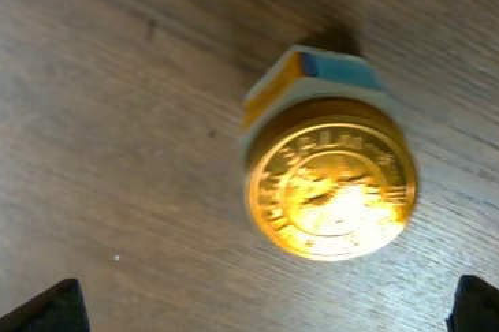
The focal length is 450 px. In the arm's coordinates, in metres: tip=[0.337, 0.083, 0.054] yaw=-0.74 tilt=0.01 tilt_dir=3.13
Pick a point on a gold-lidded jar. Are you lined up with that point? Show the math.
Gold-lidded jar: at (331, 176)
Going straight down, the gripper lands at: (273, 159)
Offset right in the picture ≈ 0.012 m
Offset up in the picture ≈ 0.025 m, after correcting for the viewing angle (in raw pixels, the point is below the landing spot)
Picture right, in the arm's axes = (cos(yaw), sin(yaw)) = (cos(-0.74), sin(-0.74)) = (0.738, -0.674)
Picture up, in the arm's axes = (-sin(yaw), cos(yaw)) = (0.674, 0.738)
Move = offset right · picture right + offset up · picture up = 0.012 · (0.738, -0.674) + 0.025 · (0.674, 0.738) = (0.026, 0.010) m
Target = tip + move = (0.337, 0.083) + (0.026, 0.010) = (0.363, 0.093) m
Distance to move = √(0.026² + 0.010²) = 0.028 m
Lined up (within 0.02 m)? 0.028 ≥ 0.02, so no
